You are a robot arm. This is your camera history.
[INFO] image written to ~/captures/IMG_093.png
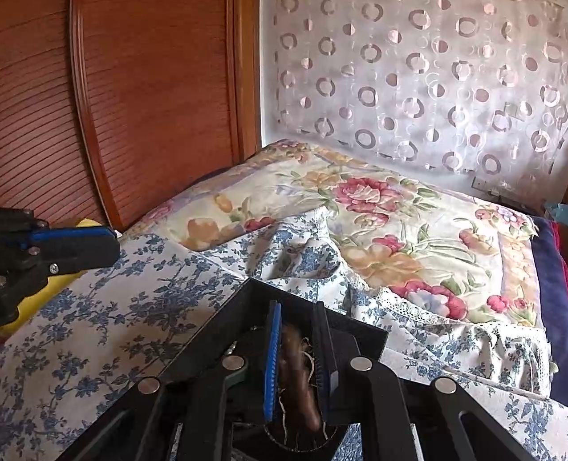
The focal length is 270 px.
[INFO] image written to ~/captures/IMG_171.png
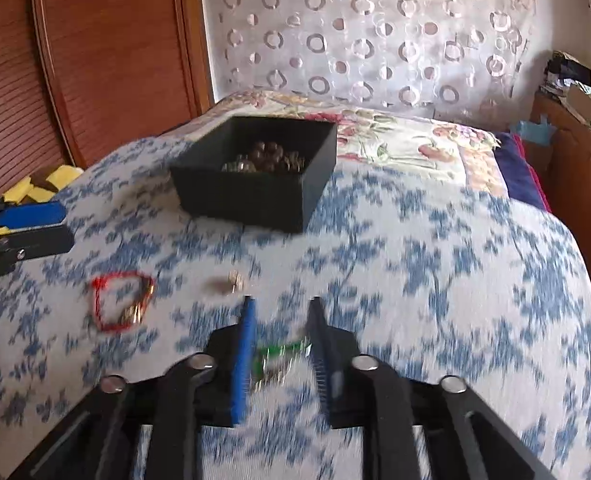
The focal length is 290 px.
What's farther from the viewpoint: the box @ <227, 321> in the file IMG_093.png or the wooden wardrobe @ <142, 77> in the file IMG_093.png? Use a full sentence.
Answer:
Between the box @ <227, 321> in the file IMG_093.png and the wooden wardrobe @ <142, 77> in the file IMG_093.png, the more distant from the lens is the wooden wardrobe.
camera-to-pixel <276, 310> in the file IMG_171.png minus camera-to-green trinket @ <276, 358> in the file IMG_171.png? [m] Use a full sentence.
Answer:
The range offset of pixel <276, 310> in the file IMG_171.png beyond the green trinket @ <276, 358> in the file IMG_171.png is 0.027 meters.
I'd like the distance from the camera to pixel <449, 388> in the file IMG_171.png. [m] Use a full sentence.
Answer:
From where the picture was taken, pixel <449, 388> in the file IMG_171.png is about 0.065 meters away.
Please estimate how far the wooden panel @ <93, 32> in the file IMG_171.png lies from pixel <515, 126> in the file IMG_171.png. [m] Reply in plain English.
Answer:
Straight-line distance, the wooden panel @ <93, 32> in the file IMG_171.png to pixel <515, 126> in the file IMG_171.png: 2.082 meters.
